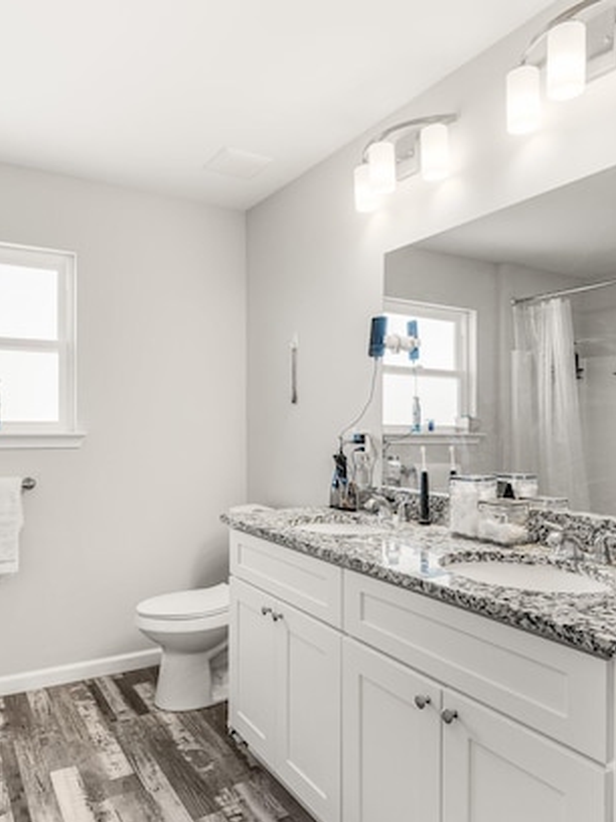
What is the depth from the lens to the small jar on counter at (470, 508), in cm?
191.0
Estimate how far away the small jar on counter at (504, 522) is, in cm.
178.8
